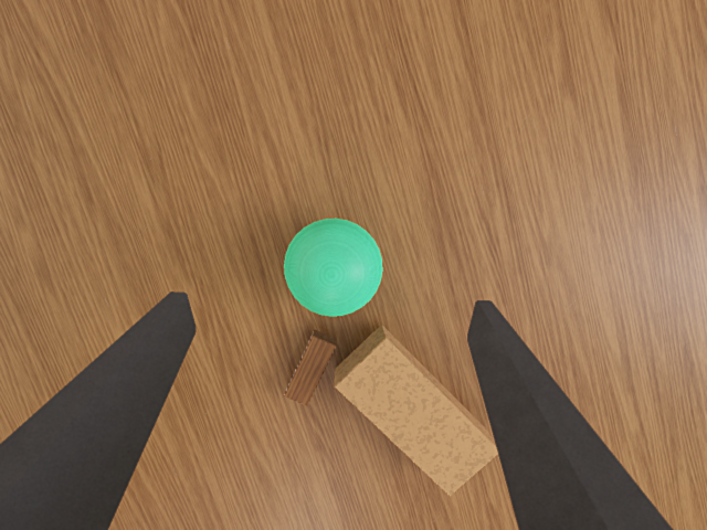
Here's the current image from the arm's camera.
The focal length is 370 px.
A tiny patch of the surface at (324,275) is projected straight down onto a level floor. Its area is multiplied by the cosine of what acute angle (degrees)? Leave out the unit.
8

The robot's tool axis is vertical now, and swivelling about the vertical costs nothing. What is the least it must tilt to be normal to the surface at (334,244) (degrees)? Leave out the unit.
34

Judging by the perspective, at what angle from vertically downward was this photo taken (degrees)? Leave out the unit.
8

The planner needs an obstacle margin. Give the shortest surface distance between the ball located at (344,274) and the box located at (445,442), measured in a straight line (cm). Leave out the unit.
2.9

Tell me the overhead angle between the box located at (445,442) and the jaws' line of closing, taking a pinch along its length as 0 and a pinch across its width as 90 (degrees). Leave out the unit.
44

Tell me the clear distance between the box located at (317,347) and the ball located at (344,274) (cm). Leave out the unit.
2.6

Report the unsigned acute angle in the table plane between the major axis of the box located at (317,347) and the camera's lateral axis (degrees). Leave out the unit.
65

